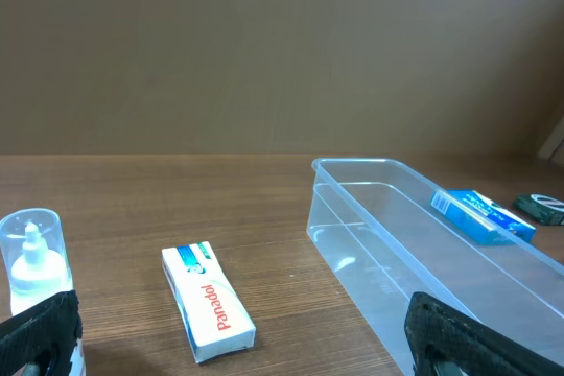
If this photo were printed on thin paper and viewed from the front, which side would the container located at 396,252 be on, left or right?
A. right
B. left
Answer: A
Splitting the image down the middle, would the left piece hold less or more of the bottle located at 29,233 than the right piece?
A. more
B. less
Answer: A
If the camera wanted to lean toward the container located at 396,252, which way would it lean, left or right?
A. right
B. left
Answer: A
